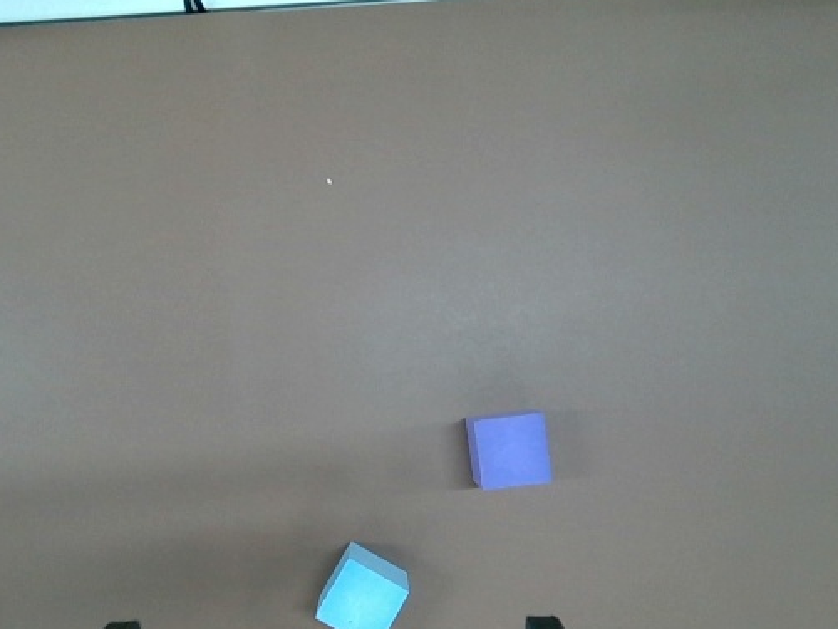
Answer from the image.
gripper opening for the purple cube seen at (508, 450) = 7 cm
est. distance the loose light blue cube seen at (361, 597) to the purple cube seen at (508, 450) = 18 cm
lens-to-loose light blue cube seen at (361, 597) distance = 55 cm
